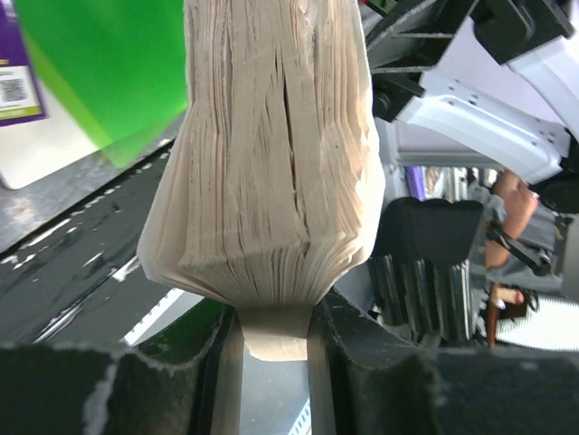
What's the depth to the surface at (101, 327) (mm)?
315 millimetres

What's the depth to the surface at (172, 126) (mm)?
346 millimetres

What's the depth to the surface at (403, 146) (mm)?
837 millimetres

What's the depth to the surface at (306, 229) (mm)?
87 millimetres

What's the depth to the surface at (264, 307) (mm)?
103 millimetres

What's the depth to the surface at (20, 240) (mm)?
261 millimetres

